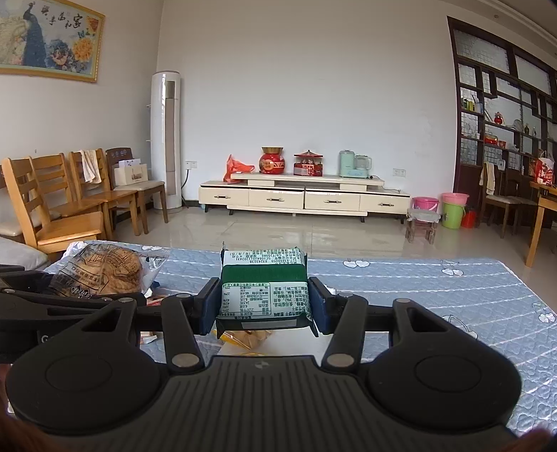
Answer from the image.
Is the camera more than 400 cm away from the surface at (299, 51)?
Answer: No.
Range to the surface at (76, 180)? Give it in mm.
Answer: 1667 mm.
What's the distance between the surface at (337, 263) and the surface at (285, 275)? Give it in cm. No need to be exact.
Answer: 51 cm.
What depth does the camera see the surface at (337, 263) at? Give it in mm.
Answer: 616 mm.
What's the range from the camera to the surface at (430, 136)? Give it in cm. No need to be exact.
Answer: 237 cm.
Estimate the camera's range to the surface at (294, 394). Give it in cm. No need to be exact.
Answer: 5 cm.
